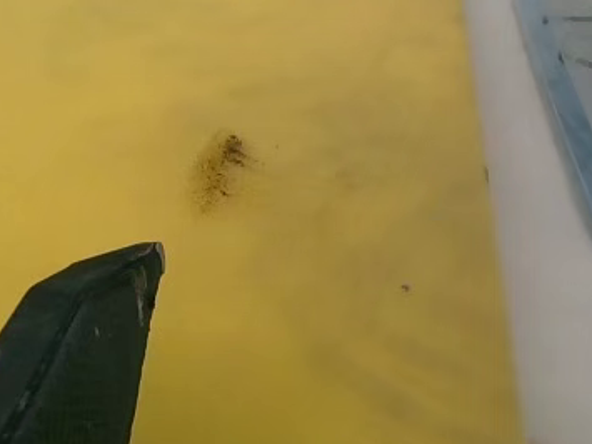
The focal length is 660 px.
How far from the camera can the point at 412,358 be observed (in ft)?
0.474

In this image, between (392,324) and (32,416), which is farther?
(392,324)

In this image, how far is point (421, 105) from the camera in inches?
8.17

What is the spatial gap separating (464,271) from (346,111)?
0.214 feet

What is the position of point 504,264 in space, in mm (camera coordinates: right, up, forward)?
(58, -12, 180)

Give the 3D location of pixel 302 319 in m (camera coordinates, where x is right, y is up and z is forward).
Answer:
(0.002, -0.022, 0.148)

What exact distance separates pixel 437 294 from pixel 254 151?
2.54 inches

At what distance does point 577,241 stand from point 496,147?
4.3 centimetres

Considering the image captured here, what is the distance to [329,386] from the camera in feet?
0.451

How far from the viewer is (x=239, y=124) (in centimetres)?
18.9

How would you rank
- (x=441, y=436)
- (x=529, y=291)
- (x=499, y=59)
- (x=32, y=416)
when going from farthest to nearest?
1. (x=499, y=59)
2. (x=529, y=291)
3. (x=441, y=436)
4. (x=32, y=416)

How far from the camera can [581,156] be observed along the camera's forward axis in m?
0.213

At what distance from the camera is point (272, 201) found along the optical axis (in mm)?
171

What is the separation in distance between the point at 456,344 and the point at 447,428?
21 millimetres

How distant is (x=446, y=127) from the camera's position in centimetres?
20.2

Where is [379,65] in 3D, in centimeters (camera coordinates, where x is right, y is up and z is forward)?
(2.8, 5.3, 21.9)

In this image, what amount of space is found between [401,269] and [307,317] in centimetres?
2.9

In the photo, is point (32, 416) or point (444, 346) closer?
point (32, 416)

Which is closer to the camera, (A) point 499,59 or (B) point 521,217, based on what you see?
(B) point 521,217

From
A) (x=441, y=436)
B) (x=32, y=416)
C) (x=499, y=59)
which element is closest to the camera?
(x=32, y=416)

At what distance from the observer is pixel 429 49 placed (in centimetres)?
23.0

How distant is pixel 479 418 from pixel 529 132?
12.2cm

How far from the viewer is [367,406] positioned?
0.445ft
